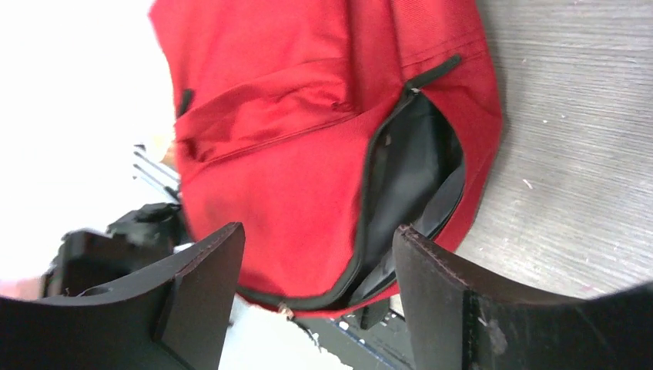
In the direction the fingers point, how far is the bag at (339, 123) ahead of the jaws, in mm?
120
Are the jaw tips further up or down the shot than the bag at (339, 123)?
down
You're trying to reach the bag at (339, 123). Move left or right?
right
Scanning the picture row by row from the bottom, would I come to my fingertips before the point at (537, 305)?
no
